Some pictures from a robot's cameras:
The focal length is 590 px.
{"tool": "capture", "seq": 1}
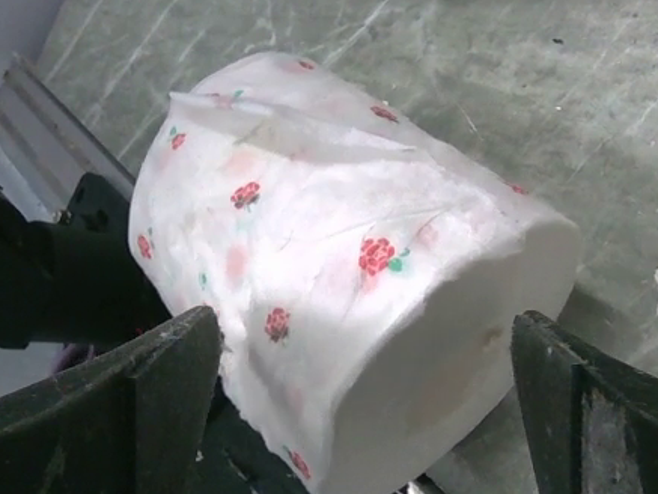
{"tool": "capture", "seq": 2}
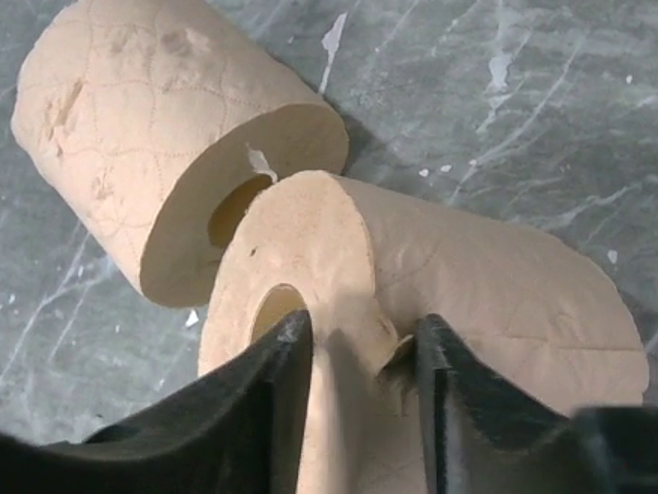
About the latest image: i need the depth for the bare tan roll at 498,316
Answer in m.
approx. 0.164m
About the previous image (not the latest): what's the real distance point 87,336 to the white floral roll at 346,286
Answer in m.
approx. 0.216m
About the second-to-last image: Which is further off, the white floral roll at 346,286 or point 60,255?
point 60,255
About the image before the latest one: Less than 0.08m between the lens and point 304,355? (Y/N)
N
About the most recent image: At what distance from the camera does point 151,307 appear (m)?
approx. 0.356m
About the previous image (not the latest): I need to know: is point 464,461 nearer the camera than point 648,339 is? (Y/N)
N
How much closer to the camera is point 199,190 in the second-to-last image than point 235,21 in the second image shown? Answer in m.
0.166m
